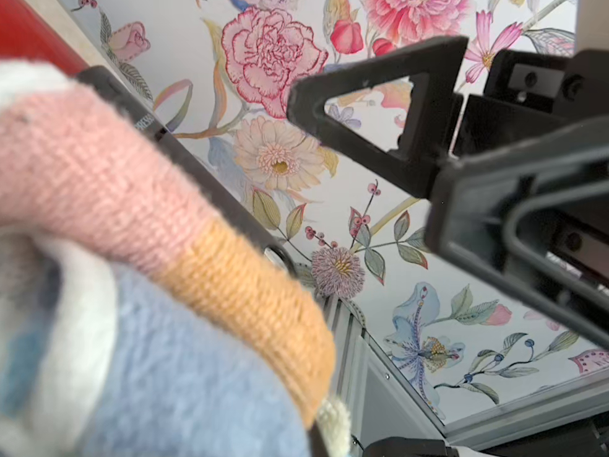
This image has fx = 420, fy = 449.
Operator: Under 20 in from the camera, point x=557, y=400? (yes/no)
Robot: No.
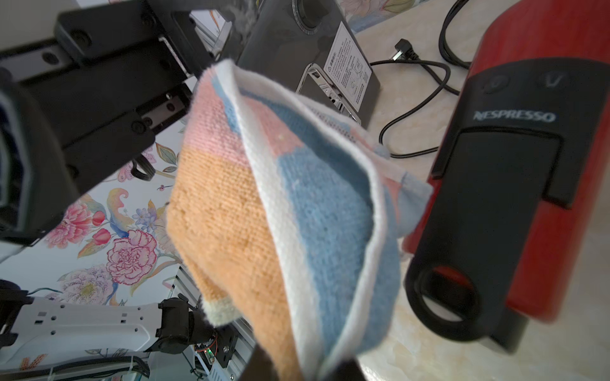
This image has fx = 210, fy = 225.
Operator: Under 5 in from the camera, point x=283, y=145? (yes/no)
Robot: Yes.
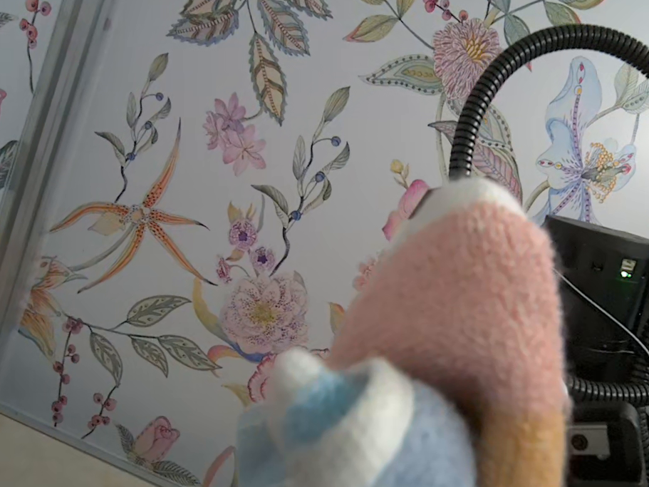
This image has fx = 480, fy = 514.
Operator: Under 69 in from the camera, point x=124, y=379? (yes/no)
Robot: Yes.
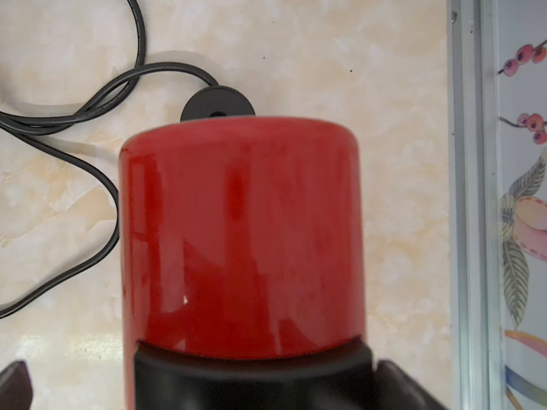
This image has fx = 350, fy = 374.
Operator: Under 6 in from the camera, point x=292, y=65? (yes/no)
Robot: No.
